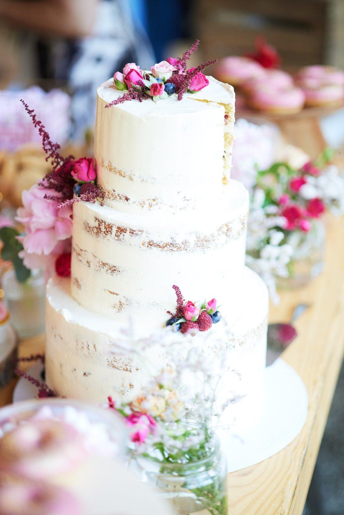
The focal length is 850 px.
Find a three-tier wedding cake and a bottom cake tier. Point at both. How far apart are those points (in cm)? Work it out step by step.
Three-tier wedding cake: pixel (156, 244), depth ≈ 83.4 cm
Bottom cake tier: pixel (132, 372), depth ≈ 85.5 cm
Difference across the image ≈ 13.0 cm
Depth difference = 85.5 - 83.4 = 2.1 cm
Total distance = sqrt(difference across the image^2 + depth difference^2) = sqrt(13.0^2 + 2.1^2) = 13.2 cm
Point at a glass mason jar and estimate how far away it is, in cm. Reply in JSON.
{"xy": [305, 256], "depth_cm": 127.9}
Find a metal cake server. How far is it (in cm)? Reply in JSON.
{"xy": [282, 335], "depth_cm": 109.3}
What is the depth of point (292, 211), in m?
1.201
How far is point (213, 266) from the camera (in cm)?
85.8
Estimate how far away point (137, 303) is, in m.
0.858
